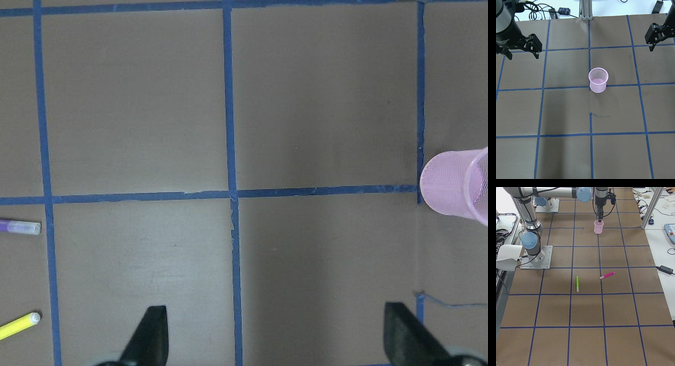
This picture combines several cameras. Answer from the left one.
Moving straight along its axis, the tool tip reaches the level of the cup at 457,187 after 22.0 cm.
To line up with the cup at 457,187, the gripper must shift right.
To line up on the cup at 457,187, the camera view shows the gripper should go up.
